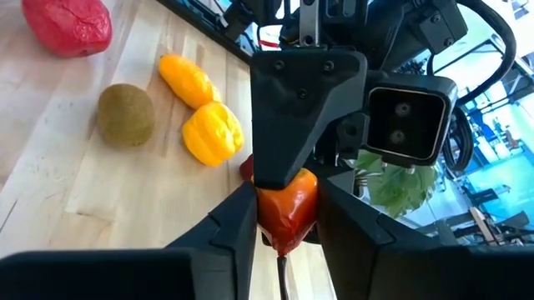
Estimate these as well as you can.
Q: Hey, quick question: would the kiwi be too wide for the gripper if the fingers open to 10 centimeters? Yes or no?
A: no
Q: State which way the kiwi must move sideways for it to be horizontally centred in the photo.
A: right
